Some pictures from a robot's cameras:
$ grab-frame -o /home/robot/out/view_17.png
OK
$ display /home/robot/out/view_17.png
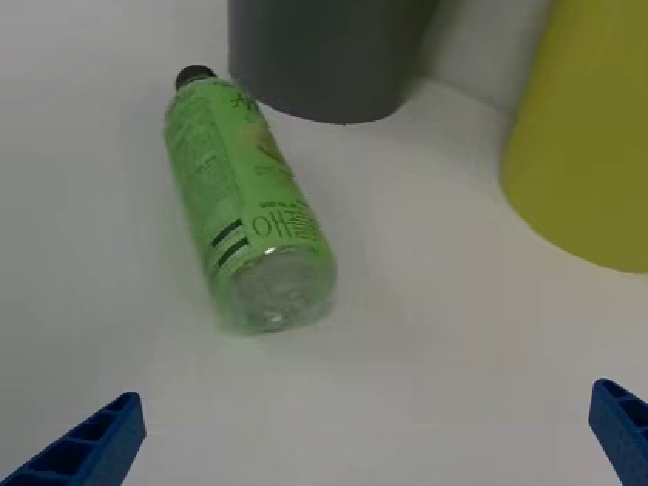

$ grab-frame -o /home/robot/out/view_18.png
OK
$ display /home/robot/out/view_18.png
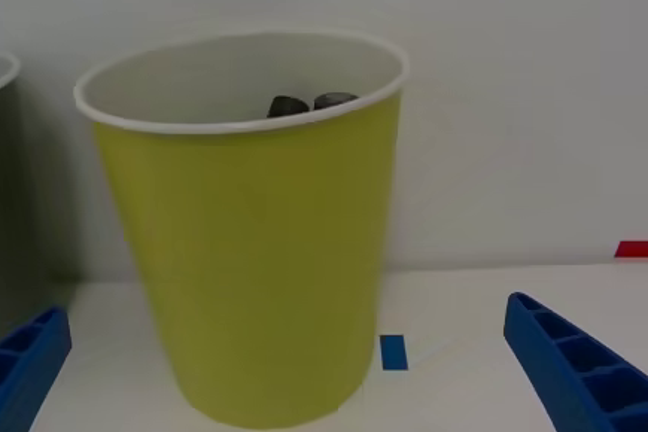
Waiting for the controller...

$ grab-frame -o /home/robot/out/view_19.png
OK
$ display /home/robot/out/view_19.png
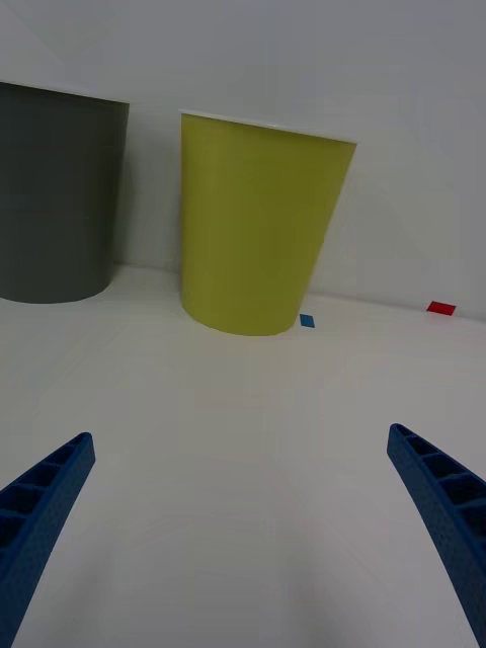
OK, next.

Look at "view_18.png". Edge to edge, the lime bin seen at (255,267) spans 16.2 cm.
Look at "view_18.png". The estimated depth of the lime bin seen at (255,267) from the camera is 32.1 cm.
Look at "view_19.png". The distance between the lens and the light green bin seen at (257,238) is 41.6 cm.
